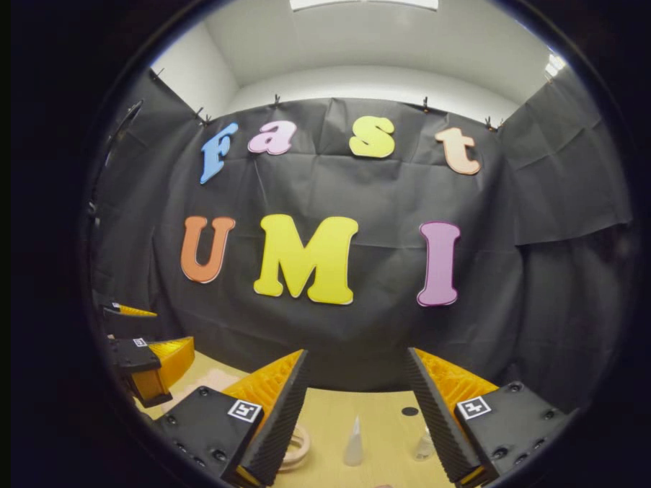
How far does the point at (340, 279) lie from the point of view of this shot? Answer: 74.9 centimeters
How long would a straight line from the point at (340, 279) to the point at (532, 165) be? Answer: 110.6 centimeters
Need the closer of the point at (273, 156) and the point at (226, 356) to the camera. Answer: the point at (226, 356)
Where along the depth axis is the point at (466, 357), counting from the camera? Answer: 60.5 centimeters
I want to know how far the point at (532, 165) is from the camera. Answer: 68.0 centimeters
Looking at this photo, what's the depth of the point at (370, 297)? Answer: 70.9 centimeters
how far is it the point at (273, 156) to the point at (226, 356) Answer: 104.8 centimeters
